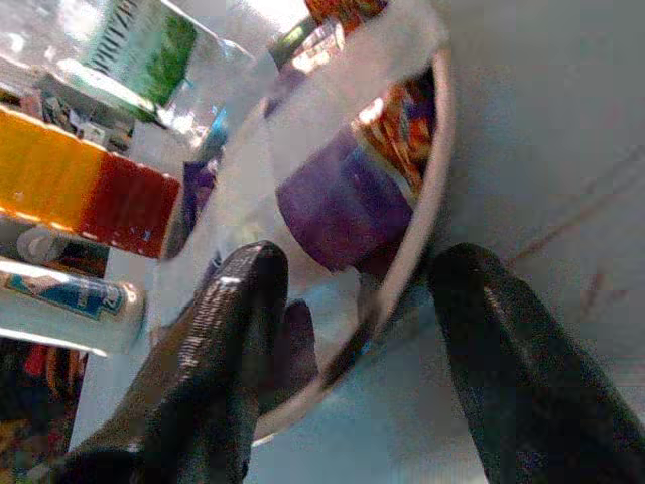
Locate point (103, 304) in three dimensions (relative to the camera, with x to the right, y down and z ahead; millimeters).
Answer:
(-142, 43, 266)

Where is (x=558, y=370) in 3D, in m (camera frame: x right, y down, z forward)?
(0.036, 0.020, 0.061)

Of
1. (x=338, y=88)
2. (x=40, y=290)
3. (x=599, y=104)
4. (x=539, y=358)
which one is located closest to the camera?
(x=539, y=358)

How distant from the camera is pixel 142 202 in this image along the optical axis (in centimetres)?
22.2

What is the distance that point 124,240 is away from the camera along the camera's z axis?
22.4 centimetres

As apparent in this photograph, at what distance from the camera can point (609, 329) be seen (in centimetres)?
7.7

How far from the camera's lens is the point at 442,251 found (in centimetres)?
8.7

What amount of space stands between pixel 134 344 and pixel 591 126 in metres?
0.28

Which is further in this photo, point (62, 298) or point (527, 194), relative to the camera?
point (62, 298)

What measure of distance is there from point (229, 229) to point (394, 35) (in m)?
0.08

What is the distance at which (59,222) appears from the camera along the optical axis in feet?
0.69

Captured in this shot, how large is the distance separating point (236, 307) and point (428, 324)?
0.05m

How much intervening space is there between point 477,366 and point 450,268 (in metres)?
0.02

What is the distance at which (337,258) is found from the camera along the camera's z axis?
0.371 ft

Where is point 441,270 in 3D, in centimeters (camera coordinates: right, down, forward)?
(2.5, 0.7, 8.6)

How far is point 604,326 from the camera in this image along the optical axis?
7.7 cm

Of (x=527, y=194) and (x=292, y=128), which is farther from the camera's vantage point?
(x=292, y=128)

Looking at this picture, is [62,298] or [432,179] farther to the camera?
[62,298]

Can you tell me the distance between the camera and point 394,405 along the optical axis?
0.10m

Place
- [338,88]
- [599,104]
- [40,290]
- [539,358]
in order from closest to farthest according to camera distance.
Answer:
[539,358] < [599,104] < [338,88] < [40,290]

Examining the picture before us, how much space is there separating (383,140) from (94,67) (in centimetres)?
15.2

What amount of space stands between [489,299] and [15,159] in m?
0.22

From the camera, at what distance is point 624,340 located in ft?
0.24
